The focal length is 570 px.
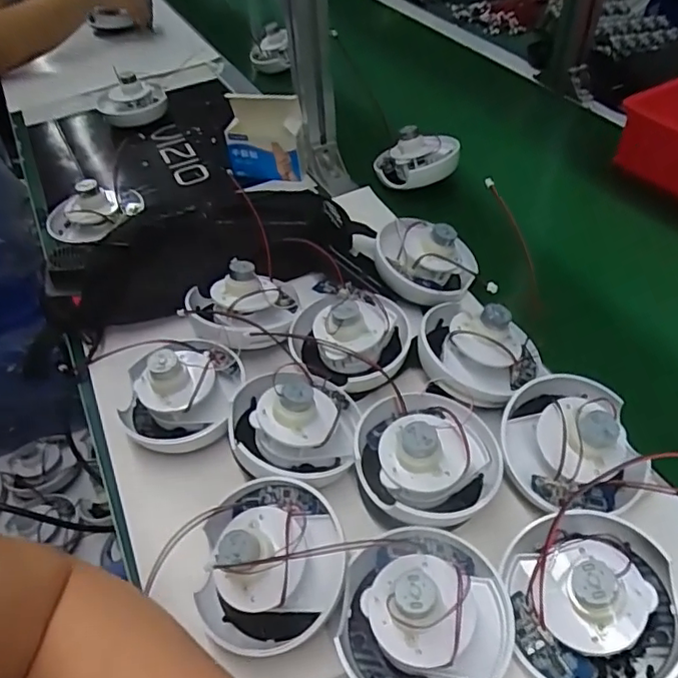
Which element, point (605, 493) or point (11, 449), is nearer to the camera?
point (605, 493)

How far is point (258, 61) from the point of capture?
0.922m

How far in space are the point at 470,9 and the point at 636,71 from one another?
386mm

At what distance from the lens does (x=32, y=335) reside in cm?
80.9

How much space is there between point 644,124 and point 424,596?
64.4 centimetres

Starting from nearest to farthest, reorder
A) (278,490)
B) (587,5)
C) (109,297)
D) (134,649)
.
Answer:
(134,649) < (278,490) < (109,297) < (587,5)

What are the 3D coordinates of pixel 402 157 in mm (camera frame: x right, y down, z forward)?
(76, -217, 678)

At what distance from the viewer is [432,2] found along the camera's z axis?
3.767 feet

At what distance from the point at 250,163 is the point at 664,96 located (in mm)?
519

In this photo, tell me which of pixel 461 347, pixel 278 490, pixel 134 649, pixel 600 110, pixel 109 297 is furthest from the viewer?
pixel 600 110

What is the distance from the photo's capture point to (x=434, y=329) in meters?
0.511

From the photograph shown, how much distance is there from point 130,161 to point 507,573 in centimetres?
69.6

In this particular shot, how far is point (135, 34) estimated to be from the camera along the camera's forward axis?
1.012m

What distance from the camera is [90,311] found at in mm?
549

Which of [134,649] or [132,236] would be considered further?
[132,236]

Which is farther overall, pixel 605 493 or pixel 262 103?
pixel 262 103

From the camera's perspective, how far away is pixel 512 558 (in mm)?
383

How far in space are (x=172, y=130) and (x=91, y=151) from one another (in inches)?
4.58

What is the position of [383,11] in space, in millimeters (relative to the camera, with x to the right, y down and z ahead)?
(93, -691, 1192)

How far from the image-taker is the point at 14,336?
800 millimetres

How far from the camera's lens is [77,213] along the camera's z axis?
610 mm

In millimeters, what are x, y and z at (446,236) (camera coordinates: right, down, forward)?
(100, -96, 530)

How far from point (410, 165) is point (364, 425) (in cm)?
37.5
